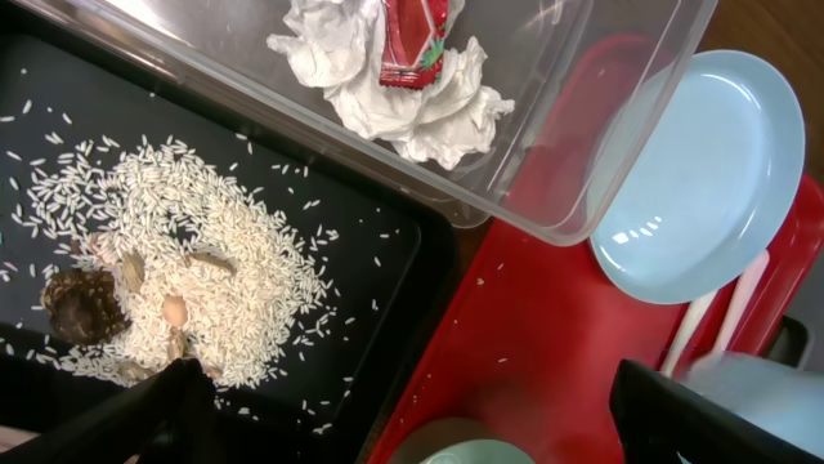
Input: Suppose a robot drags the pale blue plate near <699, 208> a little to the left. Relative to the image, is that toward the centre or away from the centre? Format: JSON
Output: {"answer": "toward the centre"}
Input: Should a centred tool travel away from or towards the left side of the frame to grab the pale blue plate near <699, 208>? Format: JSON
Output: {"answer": "away from"}
